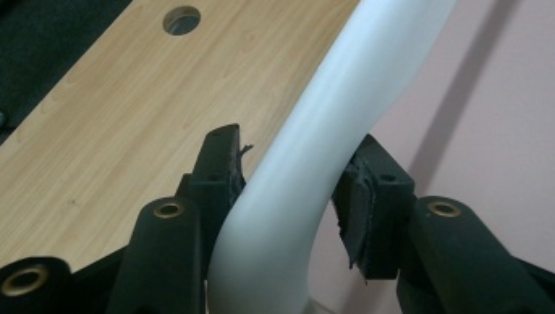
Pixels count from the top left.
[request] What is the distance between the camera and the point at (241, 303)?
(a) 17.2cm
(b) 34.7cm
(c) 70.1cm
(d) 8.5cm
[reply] (d)
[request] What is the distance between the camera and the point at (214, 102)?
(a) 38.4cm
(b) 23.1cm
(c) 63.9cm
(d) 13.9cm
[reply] (a)
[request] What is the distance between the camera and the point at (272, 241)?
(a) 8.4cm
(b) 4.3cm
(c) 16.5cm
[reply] (a)
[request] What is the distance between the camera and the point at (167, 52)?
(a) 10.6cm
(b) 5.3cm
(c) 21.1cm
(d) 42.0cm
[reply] (d)
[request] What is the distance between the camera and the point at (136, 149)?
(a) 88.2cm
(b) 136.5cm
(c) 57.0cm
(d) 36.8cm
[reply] (d)
